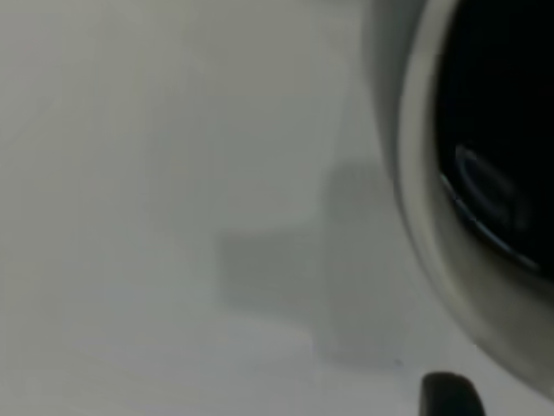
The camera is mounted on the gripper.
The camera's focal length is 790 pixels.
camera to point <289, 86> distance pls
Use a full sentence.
The camera is separated from point <289, 86> by 20.0 centimetres.

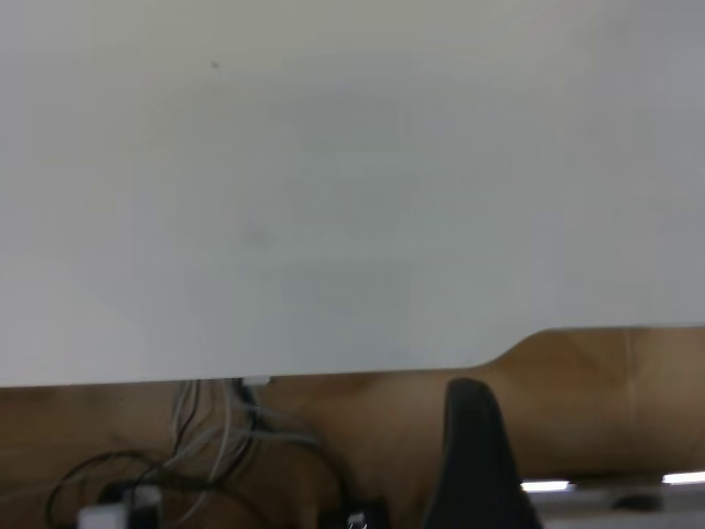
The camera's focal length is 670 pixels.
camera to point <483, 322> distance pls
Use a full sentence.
The camera is separated from point <483, 322> by 47.6 centimetres.

